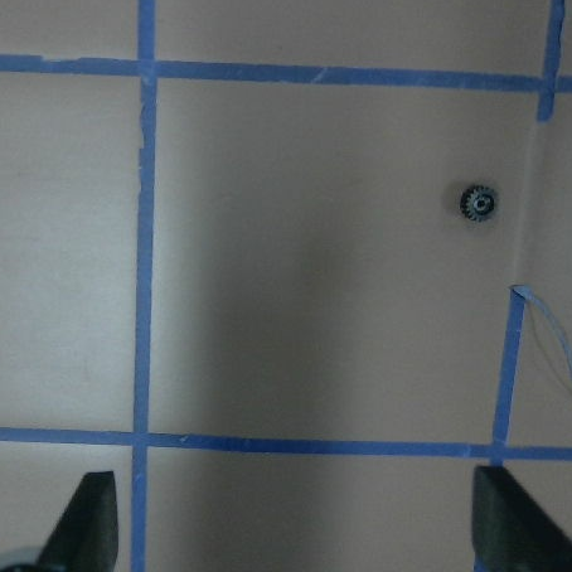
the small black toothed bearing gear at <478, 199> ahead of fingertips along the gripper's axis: 7.8 in
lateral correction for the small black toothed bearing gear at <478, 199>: Right
